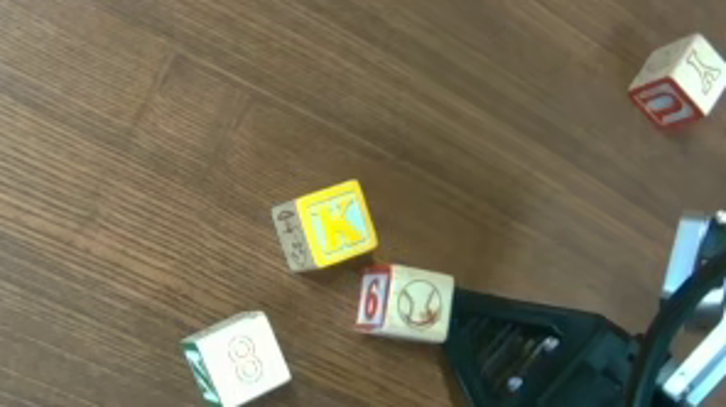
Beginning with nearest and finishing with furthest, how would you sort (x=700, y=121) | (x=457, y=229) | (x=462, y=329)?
(x=462, y=329), (x=457, y=229), (x=700, y=121)

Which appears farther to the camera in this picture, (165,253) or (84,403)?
(165,253)

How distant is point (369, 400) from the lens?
0.353m

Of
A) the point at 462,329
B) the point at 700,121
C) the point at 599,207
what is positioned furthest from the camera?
the point at 700,121

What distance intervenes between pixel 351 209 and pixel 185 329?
0.278 ft

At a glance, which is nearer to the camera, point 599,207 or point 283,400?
point 283,400

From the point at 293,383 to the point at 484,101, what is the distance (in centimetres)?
16.5

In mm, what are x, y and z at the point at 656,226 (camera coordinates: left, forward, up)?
(-149, 436, -14)

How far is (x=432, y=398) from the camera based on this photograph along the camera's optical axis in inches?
14.43

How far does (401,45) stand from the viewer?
384mm

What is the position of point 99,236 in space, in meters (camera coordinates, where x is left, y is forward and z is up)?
(0.107, 0.311, -0.013)

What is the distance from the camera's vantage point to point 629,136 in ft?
1.428

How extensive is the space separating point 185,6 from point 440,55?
4.84 inches

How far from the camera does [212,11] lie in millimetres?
346

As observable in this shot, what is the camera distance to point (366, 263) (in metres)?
0.361

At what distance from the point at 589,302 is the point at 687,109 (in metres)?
0.107

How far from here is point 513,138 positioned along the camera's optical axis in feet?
1.327

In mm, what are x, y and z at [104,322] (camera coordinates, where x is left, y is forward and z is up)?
(104, 307, -48)

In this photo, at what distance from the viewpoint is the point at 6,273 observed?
11.56 inches

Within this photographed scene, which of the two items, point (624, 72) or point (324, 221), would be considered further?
point (624, 72)

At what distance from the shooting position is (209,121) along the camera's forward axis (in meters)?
0.339

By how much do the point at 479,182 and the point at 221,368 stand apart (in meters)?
0.162

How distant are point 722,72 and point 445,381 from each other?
207mm
